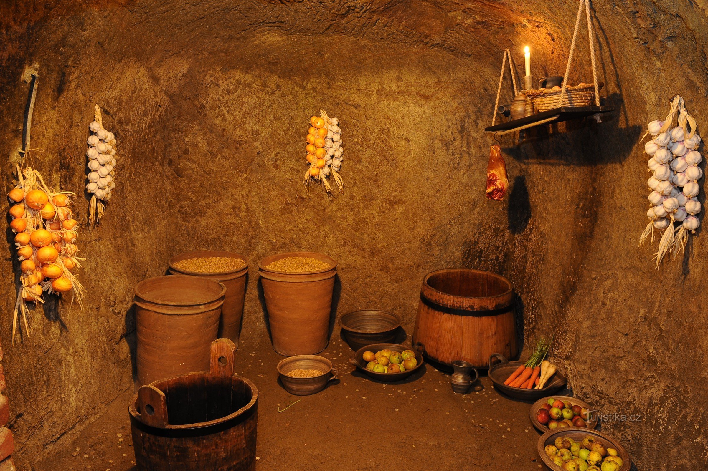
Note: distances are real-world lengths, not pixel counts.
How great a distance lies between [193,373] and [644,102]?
2.75 meters

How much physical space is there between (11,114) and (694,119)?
130 inches

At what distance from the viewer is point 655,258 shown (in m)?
2.81

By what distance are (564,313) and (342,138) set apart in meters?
2.37

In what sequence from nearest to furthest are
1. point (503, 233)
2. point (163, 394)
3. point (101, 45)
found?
point (163, 394)
point (101, 45)
point (503, 233)

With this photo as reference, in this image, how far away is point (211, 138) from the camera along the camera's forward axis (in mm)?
4547

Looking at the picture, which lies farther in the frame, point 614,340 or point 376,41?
point 376,41

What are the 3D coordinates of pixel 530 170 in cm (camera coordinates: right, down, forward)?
(143, -53, 424)

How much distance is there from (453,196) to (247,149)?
187 cm

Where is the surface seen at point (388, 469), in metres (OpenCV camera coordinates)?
(0.19, 1.33, 2.97)

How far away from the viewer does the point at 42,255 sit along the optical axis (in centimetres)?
265

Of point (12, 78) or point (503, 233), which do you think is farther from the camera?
point (503, 233)

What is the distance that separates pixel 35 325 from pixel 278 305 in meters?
1.83

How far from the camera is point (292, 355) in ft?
14.2

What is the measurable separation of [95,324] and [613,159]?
133 inches

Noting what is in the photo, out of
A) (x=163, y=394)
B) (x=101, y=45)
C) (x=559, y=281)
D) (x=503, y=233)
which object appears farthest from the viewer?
(x=503, y=233)

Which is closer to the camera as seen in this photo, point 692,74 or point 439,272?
point 692,74

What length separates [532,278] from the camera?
4.14 metres

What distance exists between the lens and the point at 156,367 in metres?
3.45

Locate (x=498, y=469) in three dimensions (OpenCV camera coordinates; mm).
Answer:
(812, 1320, 2943)

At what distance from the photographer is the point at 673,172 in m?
2.57

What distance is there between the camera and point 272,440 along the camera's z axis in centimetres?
321

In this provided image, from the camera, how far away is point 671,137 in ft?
8.27
